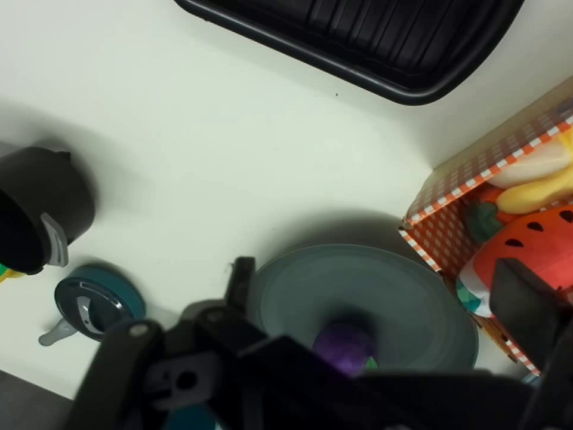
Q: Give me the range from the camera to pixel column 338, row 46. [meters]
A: Its depth is about 0.344 meters.
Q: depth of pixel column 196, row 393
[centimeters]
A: Depth: 11.5 centimeters.
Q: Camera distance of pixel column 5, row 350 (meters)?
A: It's 0.736 meters away.
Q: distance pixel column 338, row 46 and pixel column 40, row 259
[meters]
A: 0.357 meters
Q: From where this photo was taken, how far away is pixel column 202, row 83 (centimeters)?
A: Roughly 39.7 centimeters from the viewpoint.
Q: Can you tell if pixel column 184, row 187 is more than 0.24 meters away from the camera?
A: Yes.
